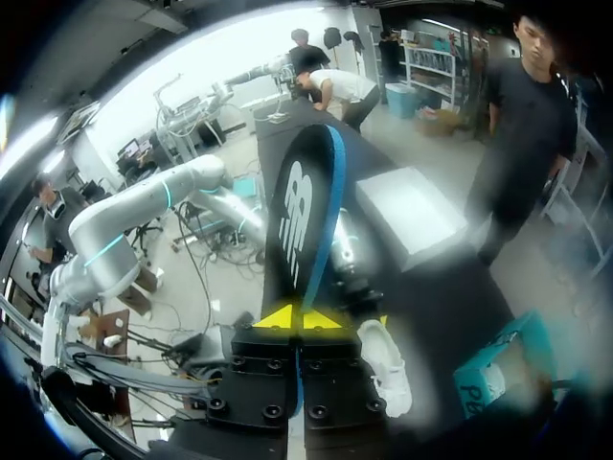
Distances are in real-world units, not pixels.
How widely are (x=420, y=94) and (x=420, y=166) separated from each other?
6.189 feet

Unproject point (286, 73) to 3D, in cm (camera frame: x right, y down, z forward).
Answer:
(-9.5, -113.5, 111.7)

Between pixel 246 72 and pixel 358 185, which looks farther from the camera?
pixel 246 72

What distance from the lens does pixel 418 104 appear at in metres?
2.699

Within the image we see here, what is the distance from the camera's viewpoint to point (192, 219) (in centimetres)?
183.8

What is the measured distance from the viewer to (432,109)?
2112 millimetres

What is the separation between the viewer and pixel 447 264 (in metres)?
0.548

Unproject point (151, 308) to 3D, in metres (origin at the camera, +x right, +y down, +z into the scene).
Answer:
(-1.617, 0.827, 1.655)

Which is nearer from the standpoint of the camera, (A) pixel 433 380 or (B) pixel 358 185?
(A) pixel 433 380

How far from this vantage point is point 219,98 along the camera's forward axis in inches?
39.51

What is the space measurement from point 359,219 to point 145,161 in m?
4.200

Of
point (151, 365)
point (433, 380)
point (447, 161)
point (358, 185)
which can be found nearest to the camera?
point (433, 380)

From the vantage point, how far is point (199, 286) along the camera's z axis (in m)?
1.699

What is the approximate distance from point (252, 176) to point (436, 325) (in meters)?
2.600

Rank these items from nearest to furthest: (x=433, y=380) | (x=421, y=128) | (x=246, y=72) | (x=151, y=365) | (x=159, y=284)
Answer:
(x=433, y=380) → (x=246, y=72) → (x=151, y=365) → (x=159, y=284) → (x=421, y=128)

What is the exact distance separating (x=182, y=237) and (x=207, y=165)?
1997 millimetres

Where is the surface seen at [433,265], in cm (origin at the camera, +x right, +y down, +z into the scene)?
(44.7, 11.3, 56.5)

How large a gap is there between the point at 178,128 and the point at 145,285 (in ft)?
5.387

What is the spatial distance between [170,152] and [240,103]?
2.901 m

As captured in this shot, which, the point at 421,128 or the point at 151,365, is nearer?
the point at 151,365

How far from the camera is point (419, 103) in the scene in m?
2.670

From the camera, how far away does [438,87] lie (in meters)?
2.097

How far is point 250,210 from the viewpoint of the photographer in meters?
0.607
